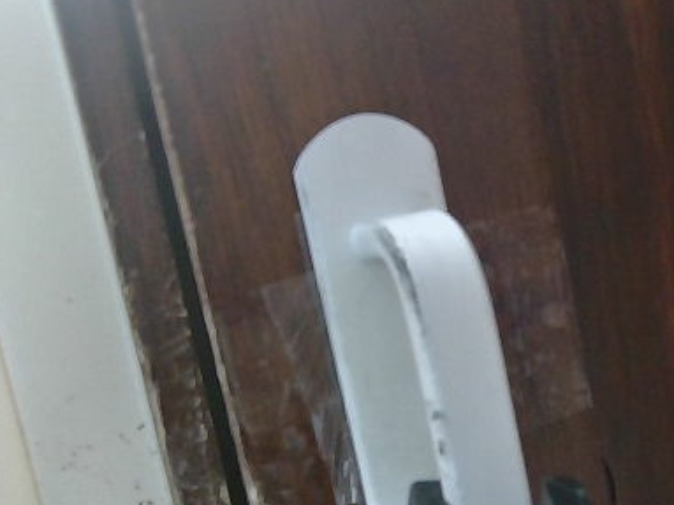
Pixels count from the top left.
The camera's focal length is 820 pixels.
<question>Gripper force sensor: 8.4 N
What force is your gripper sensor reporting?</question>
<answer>8.4 N</answer>
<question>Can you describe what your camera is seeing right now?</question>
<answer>I see a close, tilted view of a dark brown wood-look surface with a white handle mounted on a rounded backplate. Clear tape is stuck to the surface around the handle, and a dark gap with worn edges runs along the left side beside a pale frame. Two small dark tips are just visible at the bottom edge.</answer>
<question>Does the spot at column 398, row 321 or the spot at column 81, row 148 sit farther from the camera?</question>
<answer>spot at column 81, row 148</answer>
<question>At what distance from the camera does the spot at column 197, row 479 appear, in centimetres?</question>
<answer>20.2</answer>
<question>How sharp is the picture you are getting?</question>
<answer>It is somewhat soft and blurry, with little fine detail.</answer>
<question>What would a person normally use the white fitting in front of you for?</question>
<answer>It is a handle, normally gripped to pull something open or closed.</answer>
<question>Guess how far the white bar at pixel column 454, row 368 is from the lens. Report lengths in centimetres.</question>
<answer>13.7</answer>
